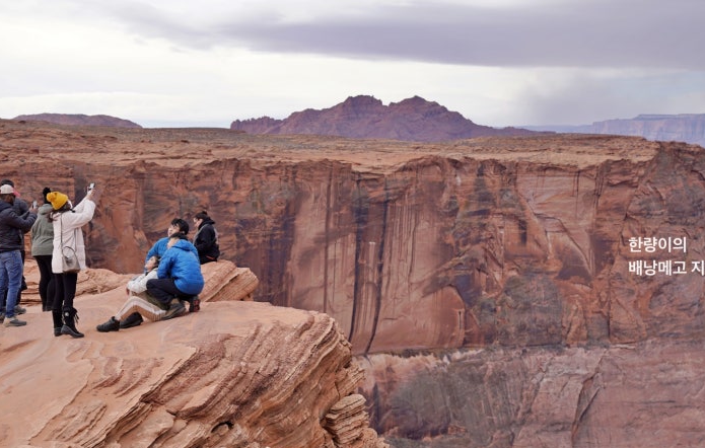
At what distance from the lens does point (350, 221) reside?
4305 centimetres

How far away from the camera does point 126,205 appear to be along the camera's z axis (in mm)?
37886

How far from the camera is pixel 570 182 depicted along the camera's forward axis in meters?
45.6

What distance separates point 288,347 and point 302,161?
30389 millimetres

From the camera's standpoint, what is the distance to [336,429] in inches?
541

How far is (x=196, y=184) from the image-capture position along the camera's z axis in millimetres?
39870

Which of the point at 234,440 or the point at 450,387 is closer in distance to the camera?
the point at 234,440

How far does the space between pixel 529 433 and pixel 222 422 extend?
1308 inches

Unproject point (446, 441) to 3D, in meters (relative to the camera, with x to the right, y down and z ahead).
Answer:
(4.69, 10.83, 40.83)

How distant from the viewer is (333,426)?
13.7 metres

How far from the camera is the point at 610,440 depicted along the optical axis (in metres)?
42.2

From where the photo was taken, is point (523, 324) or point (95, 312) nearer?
point (95, 312)

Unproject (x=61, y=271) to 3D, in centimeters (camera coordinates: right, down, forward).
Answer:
(-407, 66, 1133)

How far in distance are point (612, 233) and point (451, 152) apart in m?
14.5

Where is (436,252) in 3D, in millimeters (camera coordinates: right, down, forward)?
(4517, 1559, 44364)

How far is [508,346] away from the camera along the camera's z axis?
146ft

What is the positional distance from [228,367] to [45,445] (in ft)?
9.61

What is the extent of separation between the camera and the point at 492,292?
44.8 meters

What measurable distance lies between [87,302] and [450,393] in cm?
3051

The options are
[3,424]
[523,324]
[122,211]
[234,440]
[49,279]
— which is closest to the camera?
[3,424]

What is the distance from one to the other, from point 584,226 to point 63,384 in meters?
39.5

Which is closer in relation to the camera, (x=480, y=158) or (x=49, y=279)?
(x=49, y=279)

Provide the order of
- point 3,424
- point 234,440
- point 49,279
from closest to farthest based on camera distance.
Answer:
point 3,424 → point 234,440 → point 49,279
